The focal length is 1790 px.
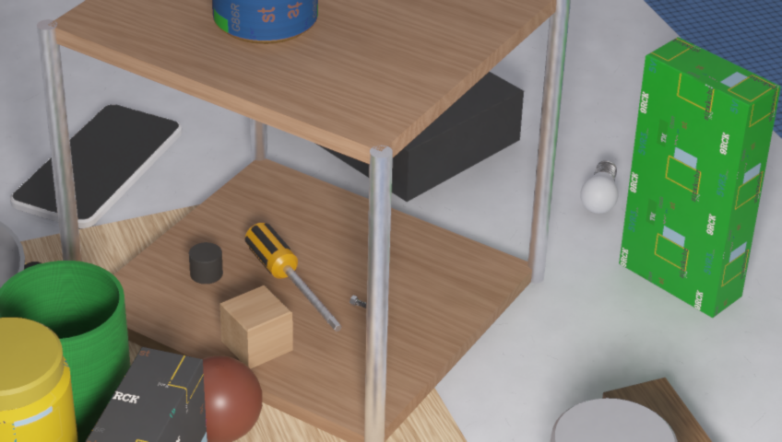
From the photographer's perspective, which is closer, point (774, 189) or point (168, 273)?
point (168, 273)

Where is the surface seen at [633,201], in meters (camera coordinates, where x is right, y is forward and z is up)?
(0.174, 1.287, 0.014)

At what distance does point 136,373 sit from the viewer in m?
1.065

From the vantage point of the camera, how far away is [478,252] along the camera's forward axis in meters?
1.312

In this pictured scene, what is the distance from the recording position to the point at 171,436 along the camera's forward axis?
3.424ft

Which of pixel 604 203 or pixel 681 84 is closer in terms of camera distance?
pixel 681 84

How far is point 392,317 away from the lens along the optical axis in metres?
1.252

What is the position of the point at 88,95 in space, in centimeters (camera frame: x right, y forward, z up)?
(-25.2, 149.2, 10.5)

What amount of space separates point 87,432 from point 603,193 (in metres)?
0.452

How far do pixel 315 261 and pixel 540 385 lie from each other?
0.194 metres

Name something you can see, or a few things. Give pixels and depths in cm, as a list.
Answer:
- screwdriver (283, 263): 126.9 cm
- cylinder (206, 262): 126.4 cm

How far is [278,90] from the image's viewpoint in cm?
106.3

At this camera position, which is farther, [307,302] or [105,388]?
[307,302]

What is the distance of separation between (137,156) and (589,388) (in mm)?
419

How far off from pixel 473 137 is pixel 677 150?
8.54 inches

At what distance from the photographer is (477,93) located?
1.418 meters

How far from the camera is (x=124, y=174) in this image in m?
1.390

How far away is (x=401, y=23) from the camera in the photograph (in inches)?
44.43
